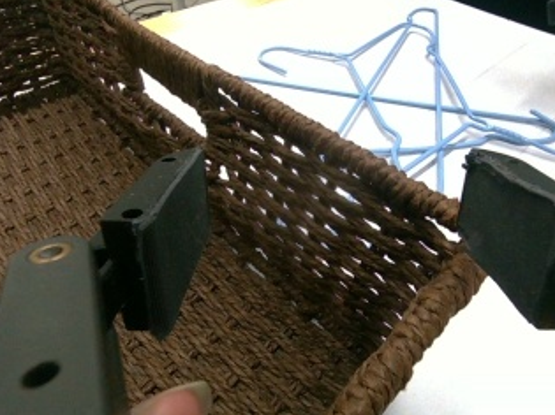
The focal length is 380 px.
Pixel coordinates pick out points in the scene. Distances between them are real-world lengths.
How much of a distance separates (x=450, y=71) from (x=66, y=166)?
39.3cm

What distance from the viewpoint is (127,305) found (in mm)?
82

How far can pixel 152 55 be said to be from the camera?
0.215 m

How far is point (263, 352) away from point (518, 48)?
0.493 meters

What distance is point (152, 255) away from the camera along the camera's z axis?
7.8 cm

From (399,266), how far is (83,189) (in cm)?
23.2

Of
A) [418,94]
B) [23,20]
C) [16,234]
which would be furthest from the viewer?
[418,94]

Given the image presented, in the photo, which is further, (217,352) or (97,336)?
(217,352)

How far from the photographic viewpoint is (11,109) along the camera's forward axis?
0.341 m

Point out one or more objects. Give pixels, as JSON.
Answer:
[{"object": "hangers", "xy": [430, 102]}]

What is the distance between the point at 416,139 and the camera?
13.05 inches

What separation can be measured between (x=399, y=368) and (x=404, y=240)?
61mm

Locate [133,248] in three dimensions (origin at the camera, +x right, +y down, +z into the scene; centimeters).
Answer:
(-2.8, 0.8, 7.6)

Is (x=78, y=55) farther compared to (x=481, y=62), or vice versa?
(x=481, y=62)

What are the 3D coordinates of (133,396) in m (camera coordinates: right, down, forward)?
(-0.068, 0.090, 0.186)

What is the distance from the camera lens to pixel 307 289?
205mm

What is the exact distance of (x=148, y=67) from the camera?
0.740 ft

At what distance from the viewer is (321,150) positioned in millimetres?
146
